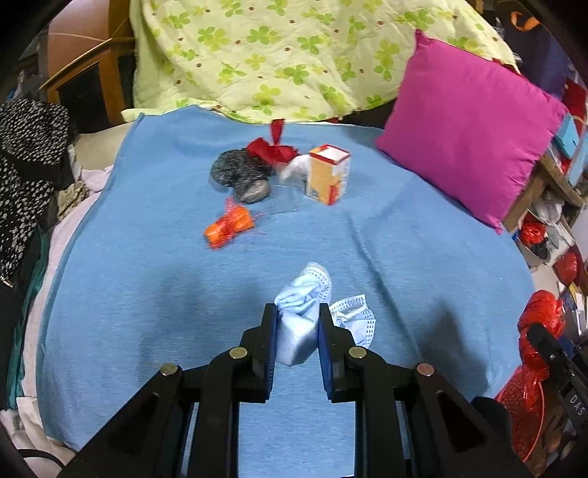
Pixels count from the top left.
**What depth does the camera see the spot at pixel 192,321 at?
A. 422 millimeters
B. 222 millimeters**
B

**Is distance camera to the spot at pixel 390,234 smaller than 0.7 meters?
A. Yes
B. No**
A

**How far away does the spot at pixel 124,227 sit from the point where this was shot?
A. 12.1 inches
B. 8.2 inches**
A

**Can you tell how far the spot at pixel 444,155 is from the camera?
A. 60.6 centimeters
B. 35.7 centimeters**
B

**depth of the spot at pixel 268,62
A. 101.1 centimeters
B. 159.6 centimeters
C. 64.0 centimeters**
C

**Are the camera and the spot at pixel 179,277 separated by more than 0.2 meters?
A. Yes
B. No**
A

